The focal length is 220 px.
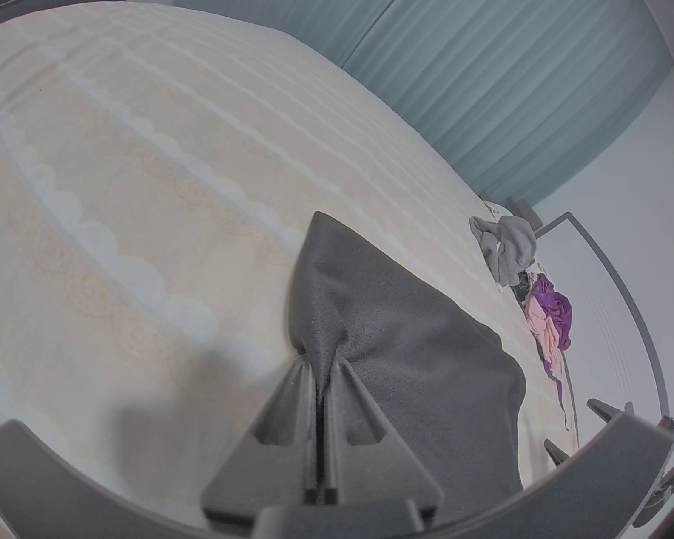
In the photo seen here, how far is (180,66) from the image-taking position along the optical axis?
0.145m

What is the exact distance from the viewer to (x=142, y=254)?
3.03 inches

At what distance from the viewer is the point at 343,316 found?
0.116 metres

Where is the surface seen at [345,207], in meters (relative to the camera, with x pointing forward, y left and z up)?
(0.191, -0.008, 0.055)

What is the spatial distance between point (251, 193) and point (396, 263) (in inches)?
4.55

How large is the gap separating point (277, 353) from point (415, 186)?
0.369 meters

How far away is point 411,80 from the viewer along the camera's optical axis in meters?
1.033

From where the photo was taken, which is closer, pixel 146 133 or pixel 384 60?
pixel 146 133

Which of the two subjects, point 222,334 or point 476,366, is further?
point 476,366

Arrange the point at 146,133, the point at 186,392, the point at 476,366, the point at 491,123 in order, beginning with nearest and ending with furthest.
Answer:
the point at 186,392 < the point at 146,133 < the point at 476,366 < the point at 491,123

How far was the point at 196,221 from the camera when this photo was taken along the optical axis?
10.1 centimetres

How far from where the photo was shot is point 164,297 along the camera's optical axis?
0.253ft

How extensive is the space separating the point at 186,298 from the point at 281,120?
0.211m

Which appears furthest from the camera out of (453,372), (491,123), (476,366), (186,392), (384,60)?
(491,123)

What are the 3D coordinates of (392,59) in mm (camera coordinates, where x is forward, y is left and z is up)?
(965, -364, 1244)

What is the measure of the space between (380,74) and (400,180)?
4.229 ft

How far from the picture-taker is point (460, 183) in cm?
89.3

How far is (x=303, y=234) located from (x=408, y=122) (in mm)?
1504

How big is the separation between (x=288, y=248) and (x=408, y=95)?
1524 mm

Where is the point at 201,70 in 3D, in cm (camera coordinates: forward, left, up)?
(16.4, 15.3, 22.6)

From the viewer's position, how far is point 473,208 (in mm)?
729

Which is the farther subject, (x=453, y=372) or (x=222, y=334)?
(x=453, y=372)

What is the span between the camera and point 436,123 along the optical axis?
1186 millimetres
